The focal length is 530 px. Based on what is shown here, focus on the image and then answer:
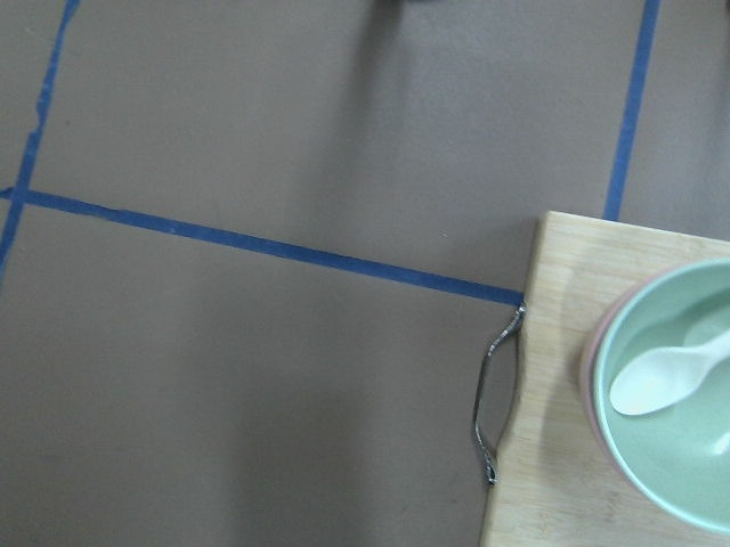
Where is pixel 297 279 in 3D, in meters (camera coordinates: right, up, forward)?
(-0.047, -0.005, 0.360)

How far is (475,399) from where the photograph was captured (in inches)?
13.80

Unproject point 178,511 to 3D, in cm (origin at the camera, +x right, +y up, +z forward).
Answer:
(-12.6, -16.1, 35.4)

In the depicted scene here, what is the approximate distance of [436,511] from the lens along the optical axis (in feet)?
1.138

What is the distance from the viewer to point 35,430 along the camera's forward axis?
361mm

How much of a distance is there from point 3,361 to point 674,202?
18.57 inches

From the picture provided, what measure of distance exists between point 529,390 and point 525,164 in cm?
15.0

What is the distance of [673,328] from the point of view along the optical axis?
1.011 feet

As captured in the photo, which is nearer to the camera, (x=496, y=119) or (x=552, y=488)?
(x=552, y=488)

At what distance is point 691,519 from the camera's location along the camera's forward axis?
0.257 meters

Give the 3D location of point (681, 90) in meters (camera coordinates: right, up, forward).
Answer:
(0.214, 0.123, 0.357)

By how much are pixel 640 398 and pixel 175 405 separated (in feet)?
0.962

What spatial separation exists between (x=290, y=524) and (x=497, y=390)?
164mm

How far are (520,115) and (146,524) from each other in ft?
1.234

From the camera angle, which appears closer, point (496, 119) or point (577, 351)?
point (577, 351)

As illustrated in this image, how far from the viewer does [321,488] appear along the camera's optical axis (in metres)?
0.351

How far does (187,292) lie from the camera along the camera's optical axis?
14.29 inches

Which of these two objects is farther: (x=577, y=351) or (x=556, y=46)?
(x=556, y=46)

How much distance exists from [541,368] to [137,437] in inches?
10.72

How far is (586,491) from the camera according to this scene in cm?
32.9

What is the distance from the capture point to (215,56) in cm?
37.3
